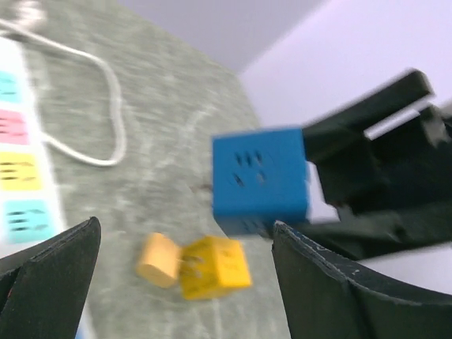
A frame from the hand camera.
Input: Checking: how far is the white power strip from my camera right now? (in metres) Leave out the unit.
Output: 0.225
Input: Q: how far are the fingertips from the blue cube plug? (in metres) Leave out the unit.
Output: 0.071
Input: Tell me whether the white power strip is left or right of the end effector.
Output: left
